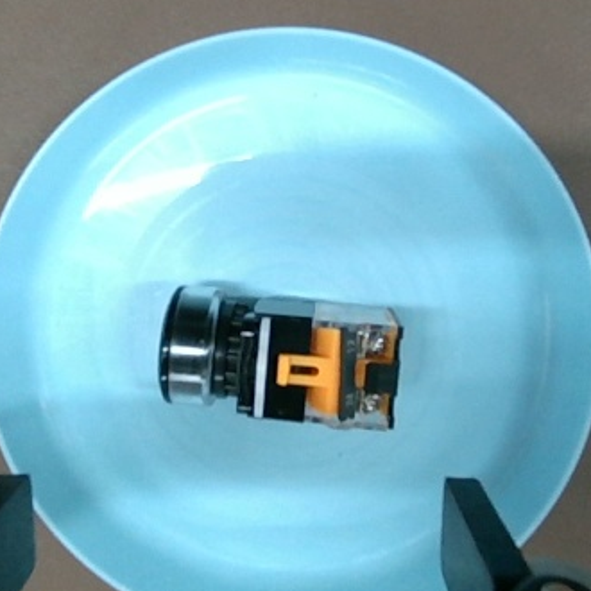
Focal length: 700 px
**Where's the light blue plate at (x=282, y=160) relative to the claw, left or right?**
right

**Please report the up or down distance, in the wrist camera image, between the gripper's pointing line and the light blue plate at (x=282, y=160). Answer in centimetres. Digits only. Use signs: + is down.**
-8.6

